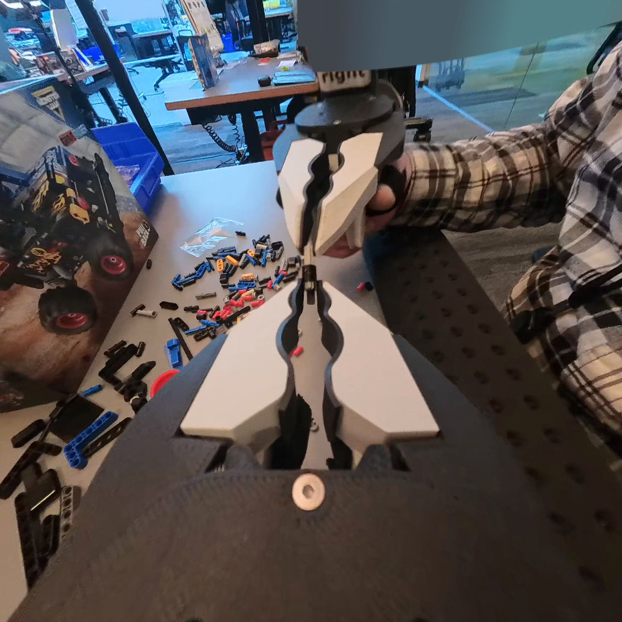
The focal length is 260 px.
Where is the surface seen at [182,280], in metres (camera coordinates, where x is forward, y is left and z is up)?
(0.328, 0.161, 0.039)

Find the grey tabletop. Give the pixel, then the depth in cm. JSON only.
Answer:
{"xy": [215, 198], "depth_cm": 47.1}

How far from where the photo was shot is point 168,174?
138.3 cm

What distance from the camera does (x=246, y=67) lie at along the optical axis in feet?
5.579

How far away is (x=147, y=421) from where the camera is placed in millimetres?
66

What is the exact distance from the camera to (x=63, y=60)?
2054mm

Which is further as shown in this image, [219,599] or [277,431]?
[277,431]

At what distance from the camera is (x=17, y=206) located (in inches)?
8.47

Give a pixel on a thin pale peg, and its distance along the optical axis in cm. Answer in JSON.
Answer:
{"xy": [307, 258], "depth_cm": 13.6}

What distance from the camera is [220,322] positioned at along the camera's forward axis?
0.278m

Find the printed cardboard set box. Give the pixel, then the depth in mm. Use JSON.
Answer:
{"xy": [60, 256], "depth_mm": 246}

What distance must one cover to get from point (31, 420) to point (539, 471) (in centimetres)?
39.6

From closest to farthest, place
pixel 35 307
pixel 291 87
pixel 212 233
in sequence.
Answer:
pixel 35 307 < pixel 212 233 < pixel 291 87

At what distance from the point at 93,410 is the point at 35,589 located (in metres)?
0.243

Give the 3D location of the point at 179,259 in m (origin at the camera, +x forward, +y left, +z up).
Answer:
(0.366, 0.184, 0.072)

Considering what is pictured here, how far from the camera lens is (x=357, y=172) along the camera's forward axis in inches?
5.85

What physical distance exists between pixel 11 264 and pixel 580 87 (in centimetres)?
50.4

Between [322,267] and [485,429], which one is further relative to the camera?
[322,267]

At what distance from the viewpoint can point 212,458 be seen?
2.30 inches

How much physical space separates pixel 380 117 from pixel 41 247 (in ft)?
0.982
